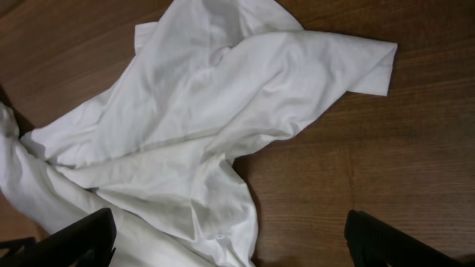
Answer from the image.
- Is the pointing axis of your fingers within 5 cm of the white garment near [233, 77]? Return a boolean.
- true
- How far does the arm still need to advance before the fingertips are even with the white garment near [233, 77], in centimeters? Round it. Use a full sentence.
- The forward offset of the white garment near [233, 77] from the gripper's fingertips along the approach axis is 18 cm.
